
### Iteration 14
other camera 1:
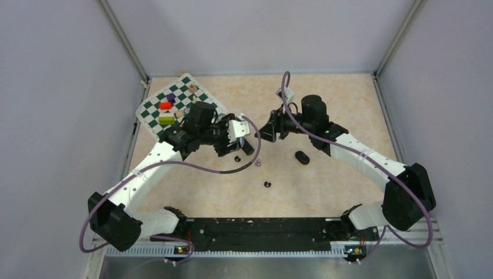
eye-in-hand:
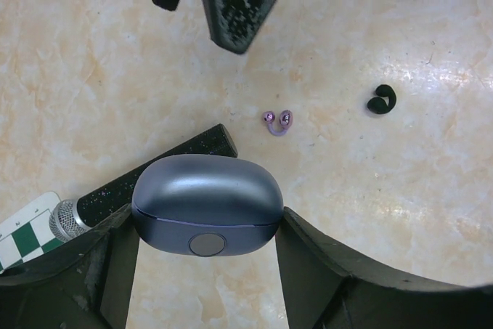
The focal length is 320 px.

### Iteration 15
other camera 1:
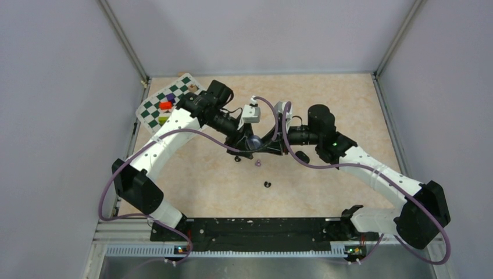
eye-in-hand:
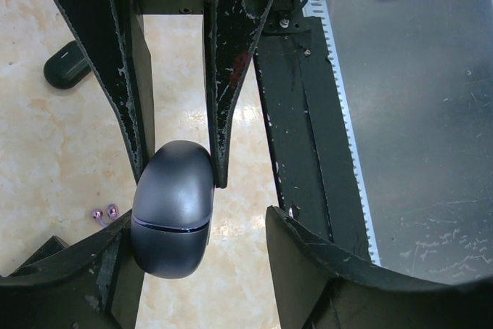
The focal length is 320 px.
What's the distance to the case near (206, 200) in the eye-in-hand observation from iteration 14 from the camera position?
approx. 11.6 cm
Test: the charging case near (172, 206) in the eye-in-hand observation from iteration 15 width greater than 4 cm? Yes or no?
no
